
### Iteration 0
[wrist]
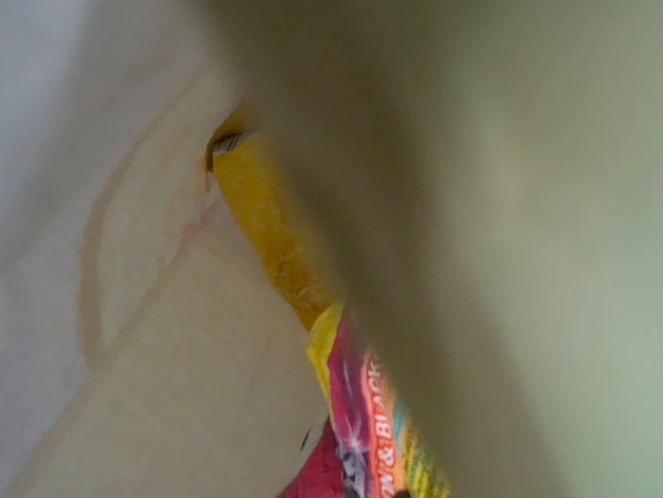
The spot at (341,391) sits 3.9 inches from the camera.

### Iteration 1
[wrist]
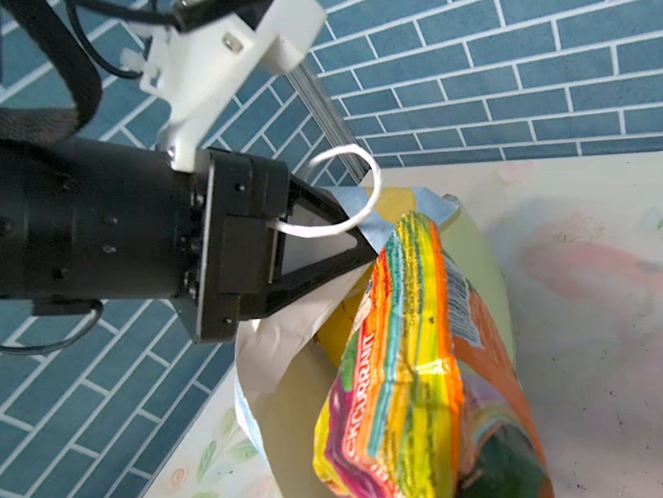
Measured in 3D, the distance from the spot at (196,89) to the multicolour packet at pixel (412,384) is 5.7 inches.
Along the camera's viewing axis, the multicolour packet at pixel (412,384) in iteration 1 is 3.4 inches out.
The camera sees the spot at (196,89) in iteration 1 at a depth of 7.3 inches.
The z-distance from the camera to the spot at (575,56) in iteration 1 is 18.4 inches.
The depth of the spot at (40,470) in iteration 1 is 23.2 inches.
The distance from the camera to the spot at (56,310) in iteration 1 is 6.8 inches.
